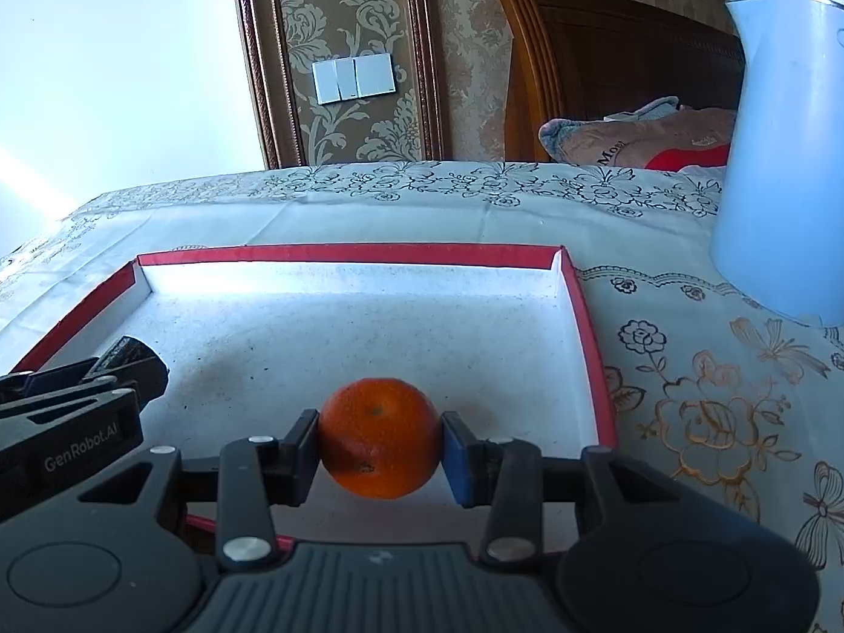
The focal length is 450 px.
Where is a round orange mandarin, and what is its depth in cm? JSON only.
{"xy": [377, 448], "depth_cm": 12.1}
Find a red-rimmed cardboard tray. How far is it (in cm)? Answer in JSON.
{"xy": [588, 350], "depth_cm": 18.6}
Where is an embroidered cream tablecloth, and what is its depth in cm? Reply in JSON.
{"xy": [726, 411], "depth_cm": 17.2}
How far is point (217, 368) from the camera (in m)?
0.251
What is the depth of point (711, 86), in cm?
132.6
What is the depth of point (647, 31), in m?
1.099
